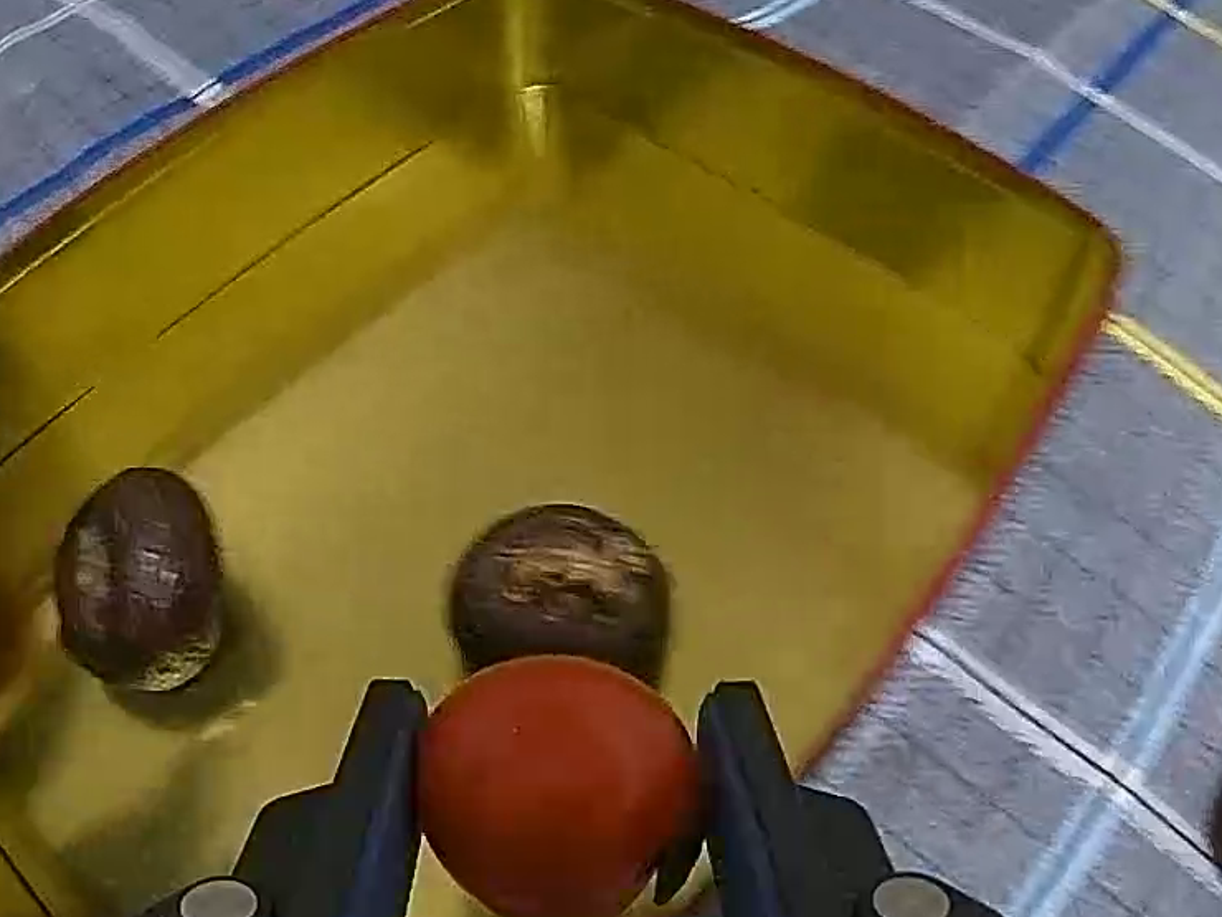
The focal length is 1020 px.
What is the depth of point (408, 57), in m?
0.244
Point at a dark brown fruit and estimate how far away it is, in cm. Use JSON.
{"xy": [562, 579], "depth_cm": 16.8}
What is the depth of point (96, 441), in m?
0.218
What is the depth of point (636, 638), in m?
0.169
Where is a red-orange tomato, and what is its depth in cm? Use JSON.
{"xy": [552, 764], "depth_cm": 10.2}
